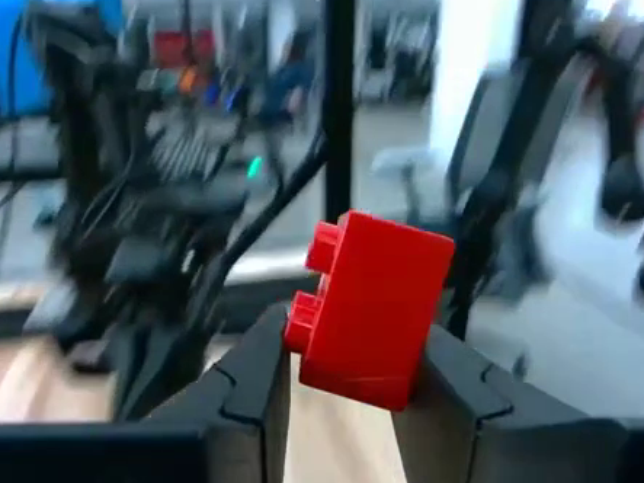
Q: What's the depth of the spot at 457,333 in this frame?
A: 84.0 cm
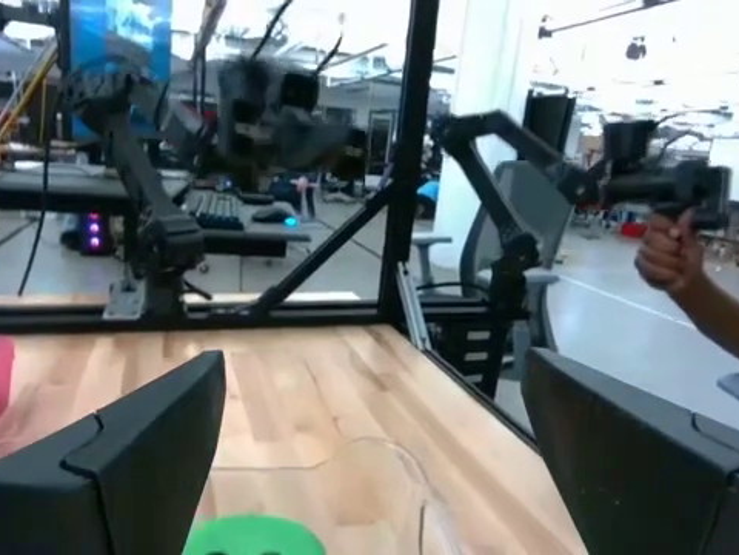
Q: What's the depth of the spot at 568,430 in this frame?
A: 9.1 cm
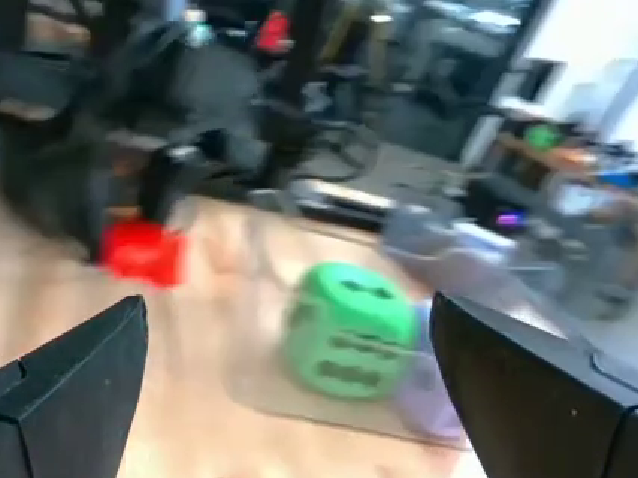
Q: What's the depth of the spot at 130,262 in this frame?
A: 26.3 cm
